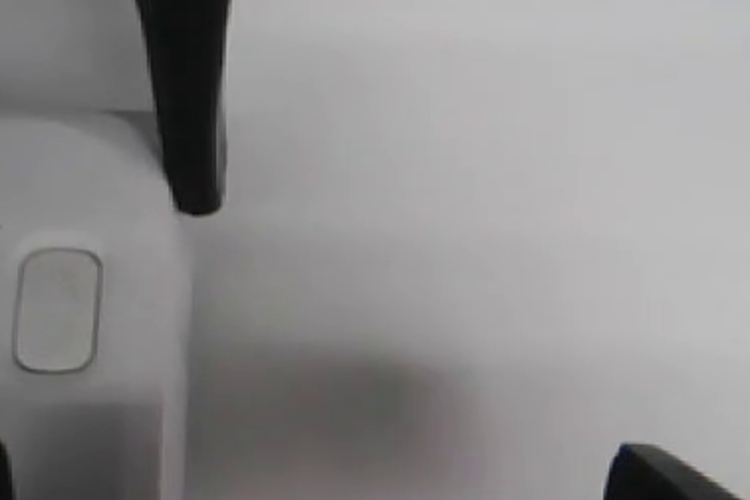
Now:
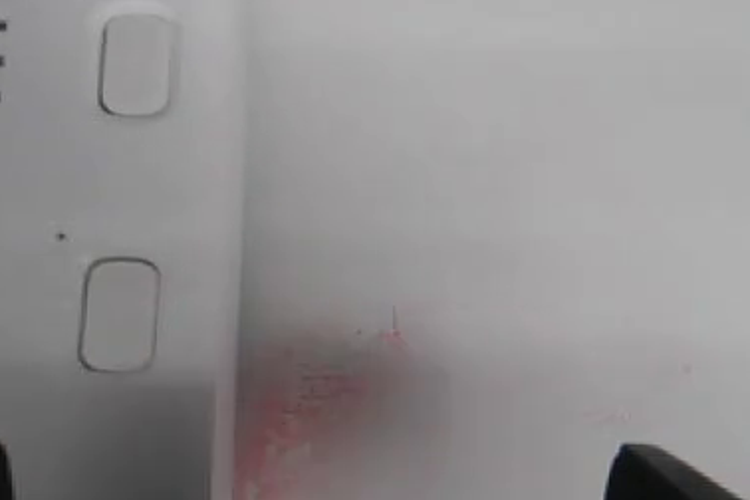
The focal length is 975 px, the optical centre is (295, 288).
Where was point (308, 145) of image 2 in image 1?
out of view
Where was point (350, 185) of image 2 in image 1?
out of view
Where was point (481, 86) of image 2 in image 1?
out of view
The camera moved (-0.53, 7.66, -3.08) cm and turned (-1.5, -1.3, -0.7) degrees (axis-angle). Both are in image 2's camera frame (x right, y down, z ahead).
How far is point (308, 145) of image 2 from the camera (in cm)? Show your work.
Same point in image 1: out of view, so can't triangulate
Depth ≈ 18.9 cm
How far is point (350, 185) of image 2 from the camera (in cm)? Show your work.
Same point in image 1: out of view, so can't triangulate
Depth ≈ 18.7 cm
